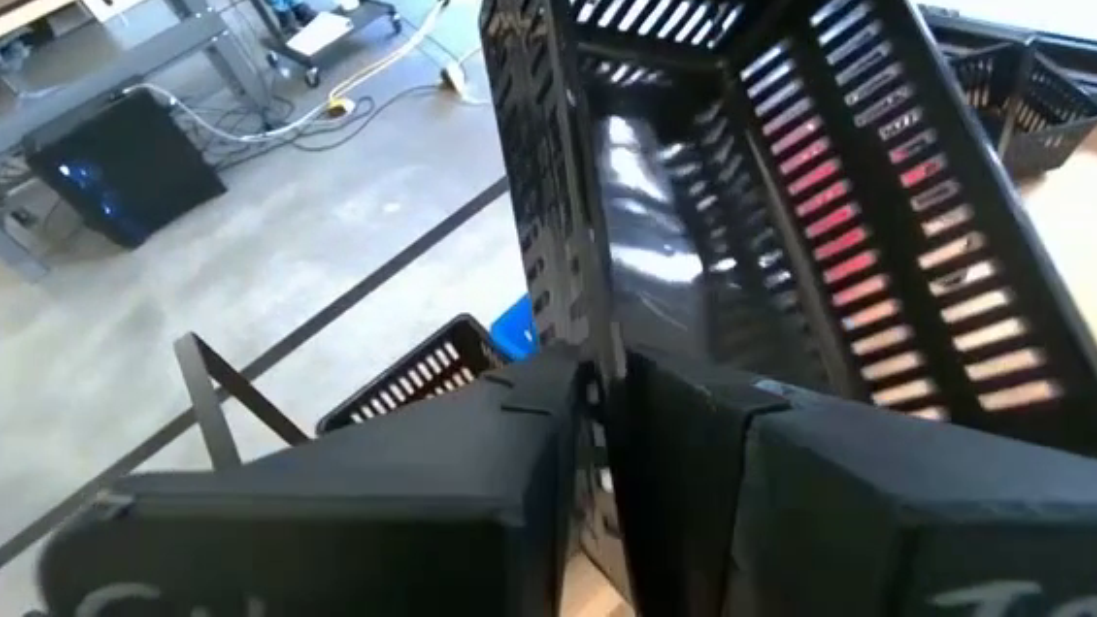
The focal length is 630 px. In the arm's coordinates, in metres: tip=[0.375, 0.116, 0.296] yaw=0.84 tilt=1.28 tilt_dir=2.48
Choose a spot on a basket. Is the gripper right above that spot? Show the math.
Basket: at (771, 220)
Where the gripper would land: (595, 384)
Offset right in the picture ≈ 0.066 m
Offset up in the picture ≈ 0.125 m
Picture right, in the arm's axes = (cos(yaw), sin(yaw)) = (cos(0.84), sin(0.84)) = (0.667, 0.745)
Picture up, in the arm's axes = (-sin(yaw), cos(yaw)) = (-0.745, 0.667)
Move = offset right × picture right + offset up × picture up = 0.066 × (0.667, 0.745) + 0.125 × (-0.745, 0.667) = (-0.049, 0.133) m
Goal = tip + move = (0.375, 0.116) + (-0.049, 0.133) = (0.326, 0.249) m
Distance to move = √((-0.049)² + 0.133²) = 0.142 m
Lined up (within 0.02 m)? 0.142 ≥ 0.02, so no
